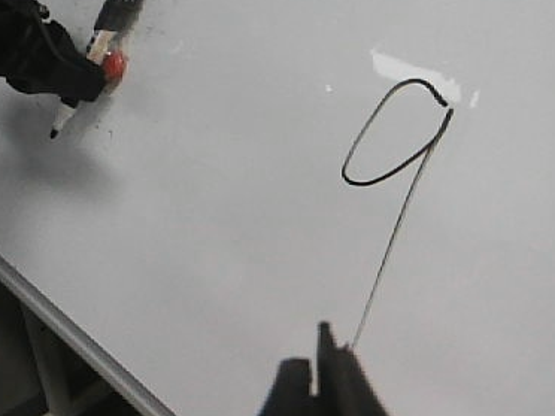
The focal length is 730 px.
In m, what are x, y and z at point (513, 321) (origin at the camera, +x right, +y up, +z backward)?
(0.127, -0.061, -0.391)

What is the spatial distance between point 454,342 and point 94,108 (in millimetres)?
366

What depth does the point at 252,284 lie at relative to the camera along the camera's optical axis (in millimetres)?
508

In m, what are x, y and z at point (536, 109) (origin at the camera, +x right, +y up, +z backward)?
(0.139, 0.053, -0.391)

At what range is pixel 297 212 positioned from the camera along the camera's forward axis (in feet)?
1.600

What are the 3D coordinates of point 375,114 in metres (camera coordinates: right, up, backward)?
(0.061, 0.058, -0.453)

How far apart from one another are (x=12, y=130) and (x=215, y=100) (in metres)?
0.253

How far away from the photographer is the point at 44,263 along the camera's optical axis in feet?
2.152

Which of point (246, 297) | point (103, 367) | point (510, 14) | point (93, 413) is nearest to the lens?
point (510, 14)

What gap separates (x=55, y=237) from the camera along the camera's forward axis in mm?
647

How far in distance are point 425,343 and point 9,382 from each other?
37.70 inches

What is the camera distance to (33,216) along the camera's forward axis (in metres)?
0.669

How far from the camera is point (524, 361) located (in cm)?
38.6

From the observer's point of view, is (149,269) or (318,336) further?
(149,269)

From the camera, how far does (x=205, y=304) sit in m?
0.534

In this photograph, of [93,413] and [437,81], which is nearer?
[437,81]

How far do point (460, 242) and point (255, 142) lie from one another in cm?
16.8

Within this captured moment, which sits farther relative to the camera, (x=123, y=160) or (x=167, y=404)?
(x=123, y=160)

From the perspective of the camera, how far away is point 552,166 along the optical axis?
384 millimetres

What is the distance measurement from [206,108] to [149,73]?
0.069 meters

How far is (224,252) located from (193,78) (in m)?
0.134

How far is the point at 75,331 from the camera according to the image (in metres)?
0.622

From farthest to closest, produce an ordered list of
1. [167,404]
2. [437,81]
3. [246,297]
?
[167,404] → [246,297] → [437,81]
